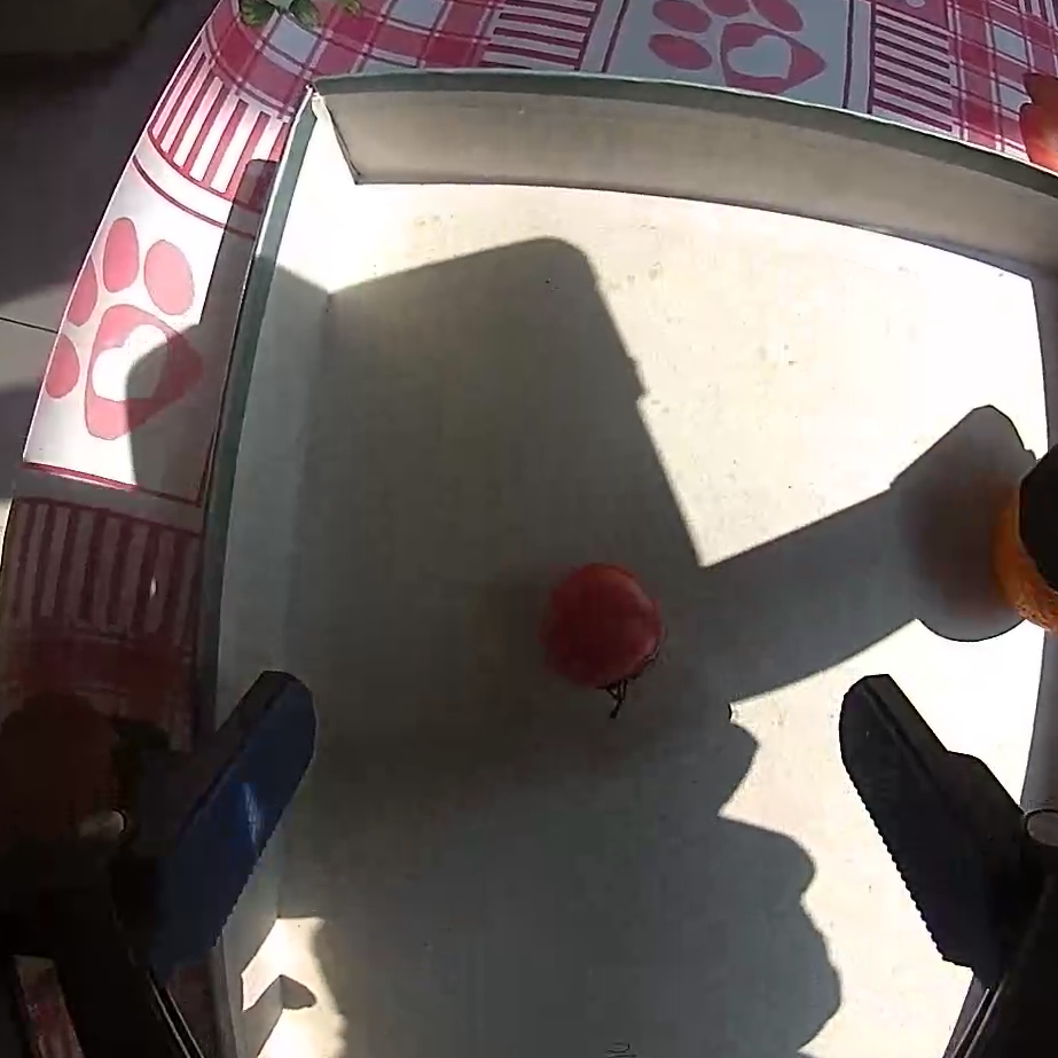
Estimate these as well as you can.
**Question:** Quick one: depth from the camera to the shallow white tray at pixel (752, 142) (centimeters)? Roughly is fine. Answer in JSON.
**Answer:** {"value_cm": 13}

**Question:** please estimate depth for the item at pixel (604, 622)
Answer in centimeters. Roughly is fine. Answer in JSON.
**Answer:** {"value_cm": 12}

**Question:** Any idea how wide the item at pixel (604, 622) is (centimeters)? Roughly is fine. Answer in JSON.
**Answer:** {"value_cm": 2}

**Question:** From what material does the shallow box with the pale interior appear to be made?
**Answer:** It appears to be made of cardboard.

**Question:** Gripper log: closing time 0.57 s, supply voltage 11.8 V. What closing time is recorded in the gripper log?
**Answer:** The recorded closing time is 0.57 s.

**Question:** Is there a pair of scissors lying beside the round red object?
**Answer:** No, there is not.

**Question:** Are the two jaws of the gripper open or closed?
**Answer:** They are open.

